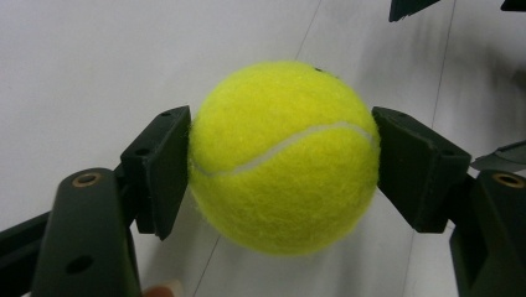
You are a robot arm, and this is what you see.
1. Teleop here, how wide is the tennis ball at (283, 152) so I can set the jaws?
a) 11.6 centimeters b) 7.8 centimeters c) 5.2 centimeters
c)
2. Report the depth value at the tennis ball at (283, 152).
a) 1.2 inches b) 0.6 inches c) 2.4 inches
c)
